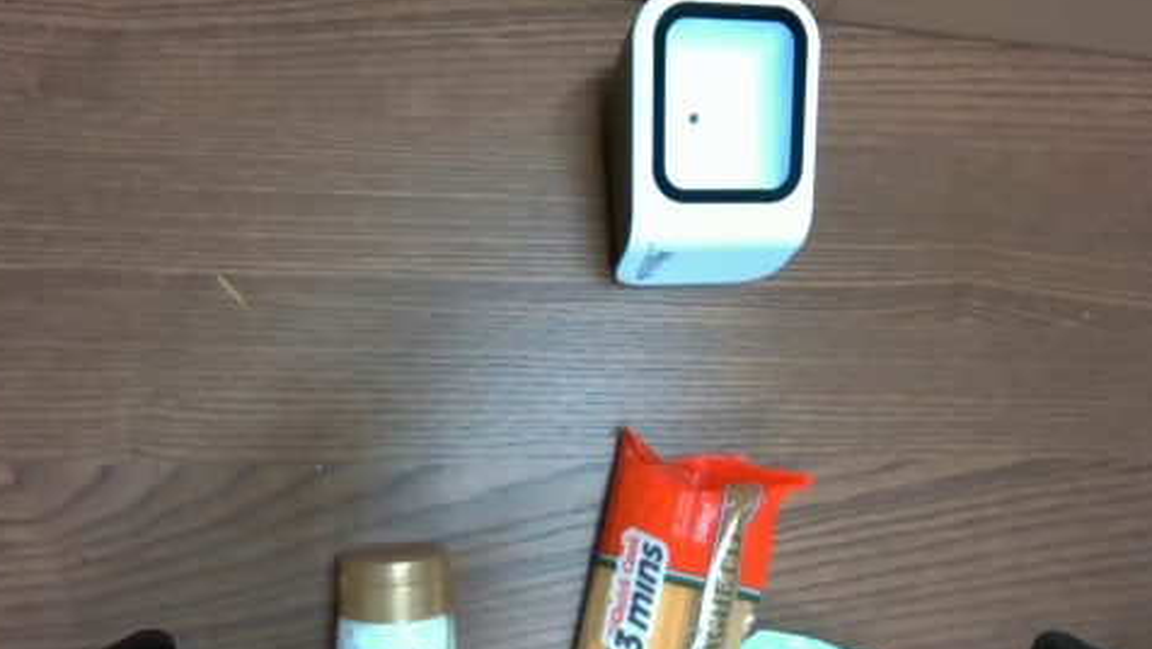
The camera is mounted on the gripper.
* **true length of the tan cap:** 2 inches
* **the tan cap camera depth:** 13 inches
